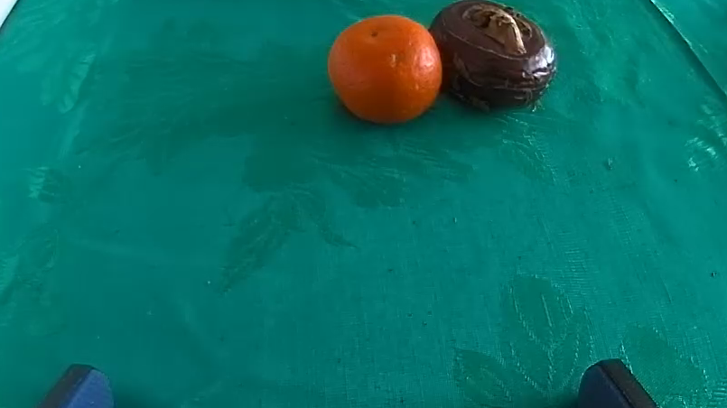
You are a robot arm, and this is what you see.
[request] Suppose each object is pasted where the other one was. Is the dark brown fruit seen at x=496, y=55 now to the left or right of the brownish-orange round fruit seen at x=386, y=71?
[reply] Left.
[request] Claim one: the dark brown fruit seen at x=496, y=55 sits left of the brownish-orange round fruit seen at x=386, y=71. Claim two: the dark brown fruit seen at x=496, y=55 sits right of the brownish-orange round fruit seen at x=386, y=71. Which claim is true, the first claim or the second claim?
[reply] The second claim.
